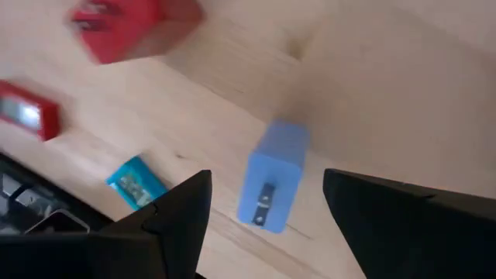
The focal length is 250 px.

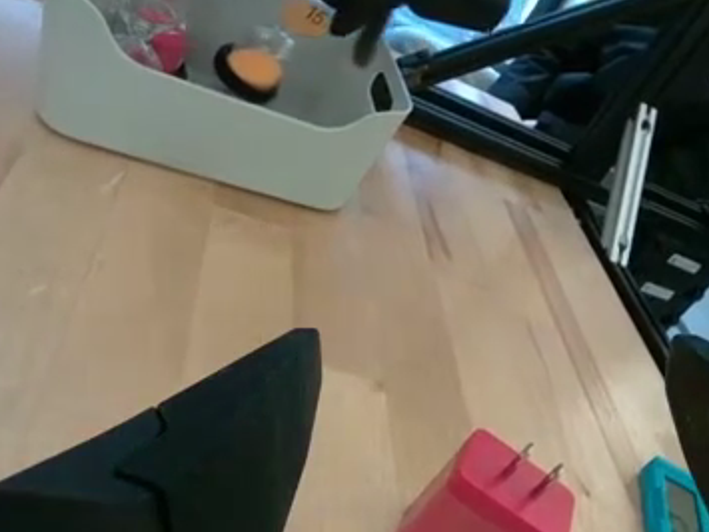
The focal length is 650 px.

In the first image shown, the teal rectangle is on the left.
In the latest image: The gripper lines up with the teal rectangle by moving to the right.
